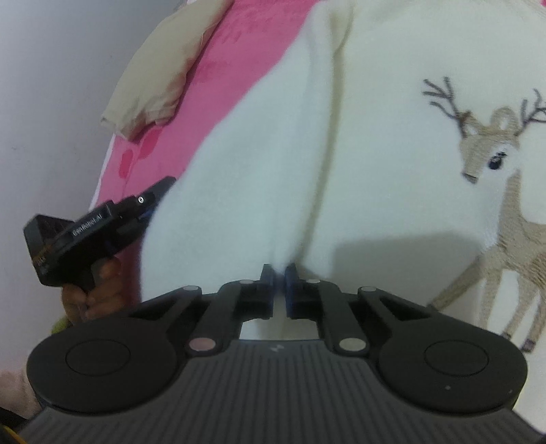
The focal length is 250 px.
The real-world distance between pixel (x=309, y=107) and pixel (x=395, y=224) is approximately 3.6 inches.
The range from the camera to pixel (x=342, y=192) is 5.9 inches.
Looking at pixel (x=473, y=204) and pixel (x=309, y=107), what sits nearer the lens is pixel (x=473, y=204).
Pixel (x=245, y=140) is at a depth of 6.9 inches.
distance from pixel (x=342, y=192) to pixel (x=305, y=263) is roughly 1.9 inches
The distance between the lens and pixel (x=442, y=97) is 5.4 inches.
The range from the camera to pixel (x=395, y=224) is 5.5 inches.
